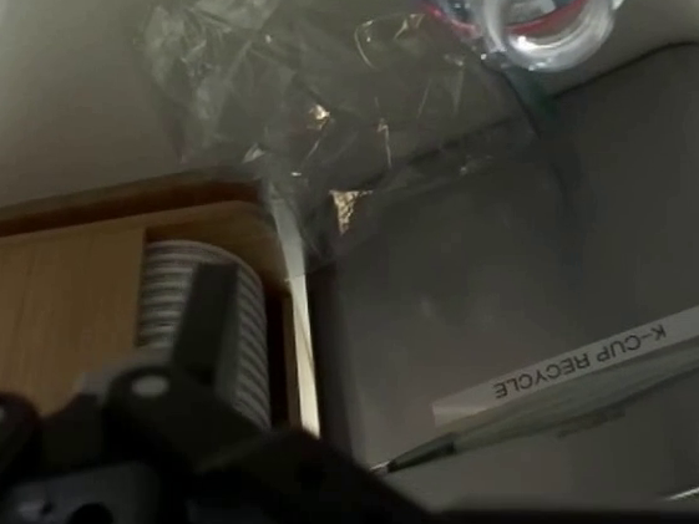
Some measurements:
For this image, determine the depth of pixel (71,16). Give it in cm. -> 39.4 cm
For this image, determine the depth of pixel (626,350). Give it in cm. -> 35.4 cm
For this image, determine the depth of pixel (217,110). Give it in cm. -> 43.0 cm
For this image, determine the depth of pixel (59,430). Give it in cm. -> 11.5 cm
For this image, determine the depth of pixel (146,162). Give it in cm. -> 45.4 cm
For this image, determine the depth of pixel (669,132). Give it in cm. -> 40.2 cm
